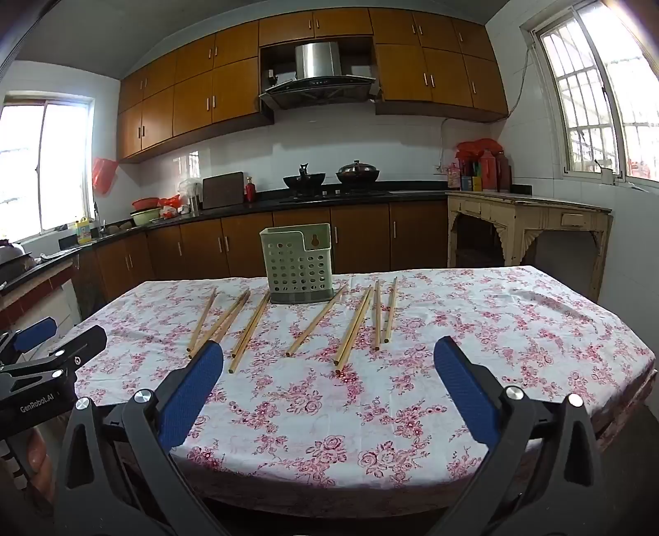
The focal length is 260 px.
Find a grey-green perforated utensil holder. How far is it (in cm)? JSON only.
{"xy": [296, 252], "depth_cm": 46.3}
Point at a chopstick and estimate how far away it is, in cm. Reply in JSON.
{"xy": [298, 341], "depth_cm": 35.9}
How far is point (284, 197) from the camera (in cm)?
211.1
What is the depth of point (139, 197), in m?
2.168
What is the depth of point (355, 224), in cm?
161.1
